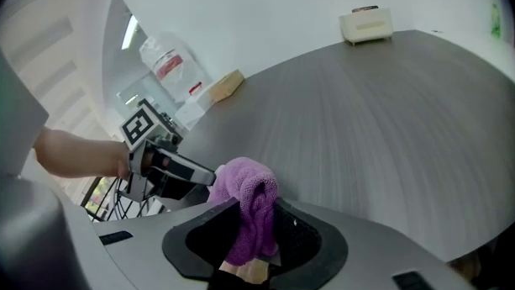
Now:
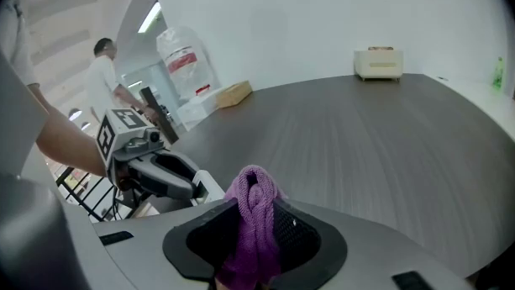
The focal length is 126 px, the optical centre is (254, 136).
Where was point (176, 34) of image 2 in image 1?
[157, 40]
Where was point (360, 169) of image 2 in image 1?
[357, 137]
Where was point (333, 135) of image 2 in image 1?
[326, 107]
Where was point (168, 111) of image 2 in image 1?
[170, 117]
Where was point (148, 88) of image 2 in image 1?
[144, 100]
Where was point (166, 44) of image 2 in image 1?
[150, 53]
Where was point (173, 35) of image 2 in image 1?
[154, 43]
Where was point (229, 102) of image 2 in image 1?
[223, 94]
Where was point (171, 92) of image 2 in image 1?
[167, 97]
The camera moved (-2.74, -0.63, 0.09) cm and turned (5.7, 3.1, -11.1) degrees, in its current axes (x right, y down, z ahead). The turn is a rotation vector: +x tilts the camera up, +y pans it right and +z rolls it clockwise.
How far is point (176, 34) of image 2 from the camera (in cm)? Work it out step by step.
Same point in image 1: (157, 40)
Lens distortion: too large to triangulate
Depth ≈ 55.0 cm
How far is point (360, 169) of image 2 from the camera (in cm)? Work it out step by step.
Same point in image 1: (357, 137)
Lens distortion: too large to triangulate
Depth ≈ 15.3 cm
